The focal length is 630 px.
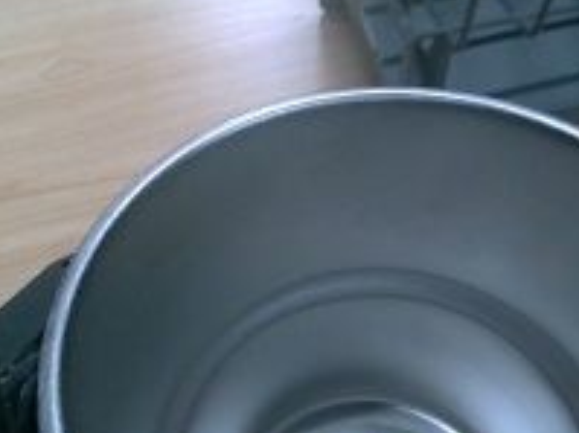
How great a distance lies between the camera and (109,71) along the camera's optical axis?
0.272 metres

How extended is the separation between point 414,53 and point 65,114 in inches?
5.43

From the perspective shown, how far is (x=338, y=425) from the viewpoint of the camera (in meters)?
0.117

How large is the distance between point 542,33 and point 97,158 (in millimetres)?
177

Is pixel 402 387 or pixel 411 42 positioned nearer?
pixel 402 387

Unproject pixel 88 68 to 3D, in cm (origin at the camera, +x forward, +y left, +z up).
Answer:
(27.3, 8.3, 6.1)

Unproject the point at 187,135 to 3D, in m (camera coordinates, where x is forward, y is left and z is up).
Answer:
(0.251, 0.039, 0.031)

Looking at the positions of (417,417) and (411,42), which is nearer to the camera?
(417,417)

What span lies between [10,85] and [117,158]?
0.205ft

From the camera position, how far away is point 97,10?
0.294m

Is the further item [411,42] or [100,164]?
[100,164]

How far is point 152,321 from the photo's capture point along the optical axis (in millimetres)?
86

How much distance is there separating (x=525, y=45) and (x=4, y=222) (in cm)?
20.3

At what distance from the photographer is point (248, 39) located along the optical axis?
28.1 centimetres

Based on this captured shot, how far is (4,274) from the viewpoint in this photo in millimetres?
218

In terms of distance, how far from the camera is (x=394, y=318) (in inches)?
4.24

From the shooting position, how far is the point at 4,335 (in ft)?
0.246

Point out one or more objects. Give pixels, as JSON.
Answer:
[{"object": "shiny metal cup", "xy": [426, 367]}]
